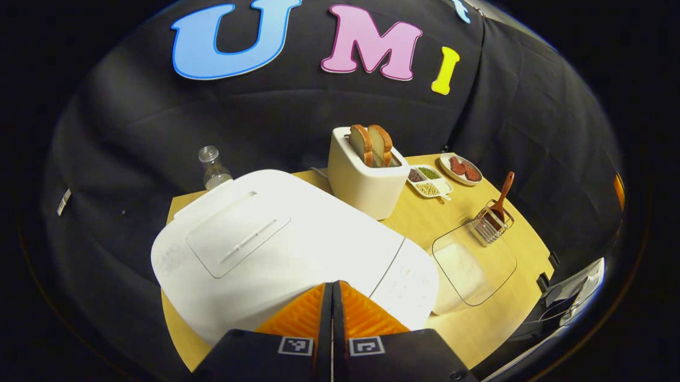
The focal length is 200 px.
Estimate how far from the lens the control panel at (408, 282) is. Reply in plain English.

The camera is separated from the control panel at (408, 282) by 15.5 cm.

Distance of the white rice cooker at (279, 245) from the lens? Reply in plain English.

From where the picture was taken, the white rice cooker at (279, 245) is about 16.9 cm away.

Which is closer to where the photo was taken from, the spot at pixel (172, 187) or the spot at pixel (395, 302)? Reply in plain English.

Looking at the spot at pixel (172, 187) and the spot at pixel (395, 302), what sits nearer the lens is the spot at pixel (395, 302).

